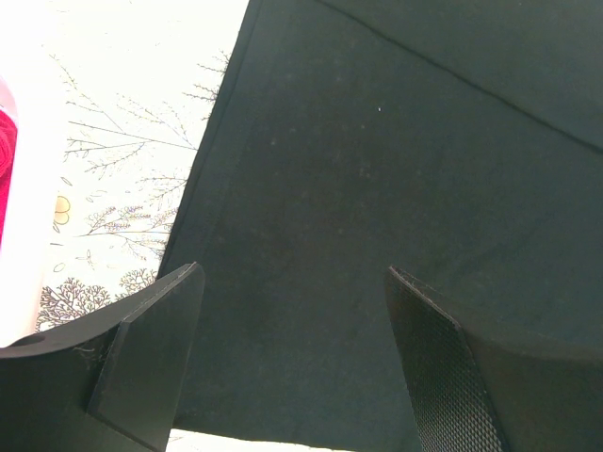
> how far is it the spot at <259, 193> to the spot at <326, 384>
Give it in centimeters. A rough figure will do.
14 cm
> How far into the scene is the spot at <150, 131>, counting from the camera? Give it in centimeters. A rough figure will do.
22 cm
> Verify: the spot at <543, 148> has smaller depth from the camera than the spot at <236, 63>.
no
